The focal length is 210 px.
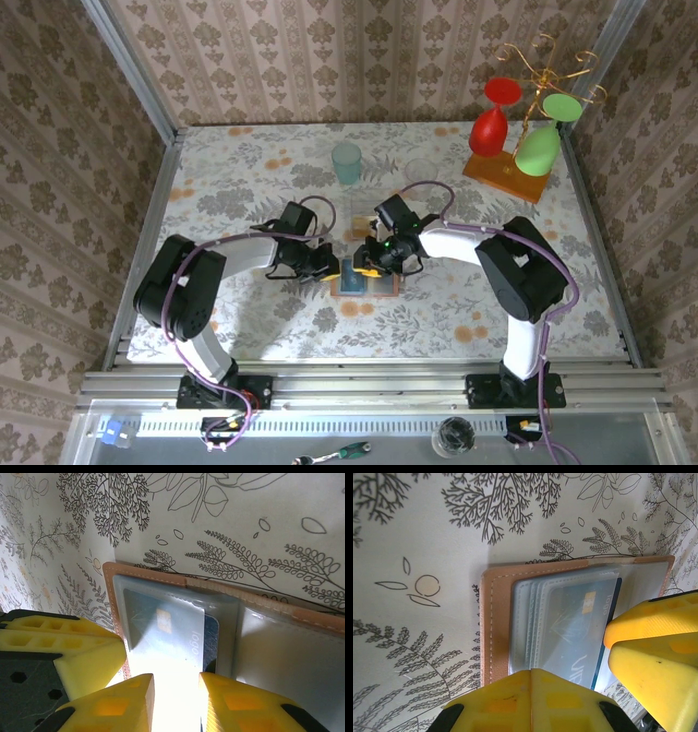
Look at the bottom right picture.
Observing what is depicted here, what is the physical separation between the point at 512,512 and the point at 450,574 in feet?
0.102

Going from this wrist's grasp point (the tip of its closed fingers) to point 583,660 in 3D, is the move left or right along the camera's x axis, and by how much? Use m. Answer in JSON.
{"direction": "right", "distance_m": 0.030}

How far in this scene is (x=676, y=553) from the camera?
0.599 feet

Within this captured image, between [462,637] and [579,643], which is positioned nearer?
[462,637]

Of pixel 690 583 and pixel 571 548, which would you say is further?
pixel 690 583

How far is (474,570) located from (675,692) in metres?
0.086

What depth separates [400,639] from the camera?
67 mm

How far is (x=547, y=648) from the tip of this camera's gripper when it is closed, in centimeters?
1.6

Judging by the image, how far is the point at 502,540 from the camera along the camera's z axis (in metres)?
0.076

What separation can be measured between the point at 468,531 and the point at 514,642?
0.046m

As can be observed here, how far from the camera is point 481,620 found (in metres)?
0.081

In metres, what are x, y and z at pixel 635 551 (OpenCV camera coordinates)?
(0.071, -0.034, 0.138)

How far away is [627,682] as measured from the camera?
9.6 centimetres

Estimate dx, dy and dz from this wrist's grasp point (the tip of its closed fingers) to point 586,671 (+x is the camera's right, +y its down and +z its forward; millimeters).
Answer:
(34, 7, 33)

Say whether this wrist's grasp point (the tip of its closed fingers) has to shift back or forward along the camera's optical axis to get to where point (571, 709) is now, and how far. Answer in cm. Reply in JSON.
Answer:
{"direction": "back", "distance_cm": 3.4}

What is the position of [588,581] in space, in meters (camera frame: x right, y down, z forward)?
(0.029, -0.010, 0.098)

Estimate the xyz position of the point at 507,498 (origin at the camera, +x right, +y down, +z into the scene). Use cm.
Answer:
(-0.7, -3.6, 7.2)

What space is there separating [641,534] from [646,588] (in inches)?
1.53

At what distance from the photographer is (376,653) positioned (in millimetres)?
64

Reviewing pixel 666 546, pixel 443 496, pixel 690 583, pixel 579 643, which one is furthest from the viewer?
pixel 690 583

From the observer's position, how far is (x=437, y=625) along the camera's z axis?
7.3cm

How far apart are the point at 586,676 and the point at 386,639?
10.8 centimetres

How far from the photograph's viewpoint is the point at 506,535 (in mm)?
77

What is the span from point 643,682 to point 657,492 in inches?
4.50

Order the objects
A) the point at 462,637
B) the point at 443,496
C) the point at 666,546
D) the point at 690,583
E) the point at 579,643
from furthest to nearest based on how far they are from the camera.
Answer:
the point at 690,583 > the point at 666,546 > the point at 579,643 > the point at 462,637 > the point at 443,496

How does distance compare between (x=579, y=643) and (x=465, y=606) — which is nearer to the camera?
(x=465, y=606)

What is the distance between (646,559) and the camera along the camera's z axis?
0.137m
